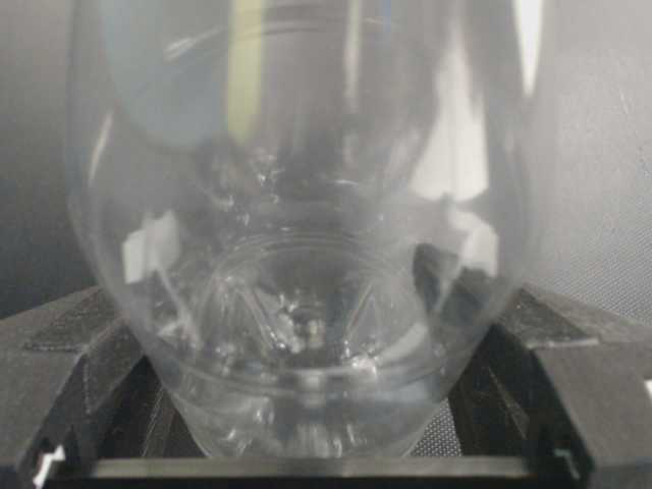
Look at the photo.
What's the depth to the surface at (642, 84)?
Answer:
About 27.5 centimeters.
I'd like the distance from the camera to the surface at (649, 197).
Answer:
About 24.4 centimeters.
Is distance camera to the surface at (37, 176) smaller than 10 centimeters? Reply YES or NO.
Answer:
NO.
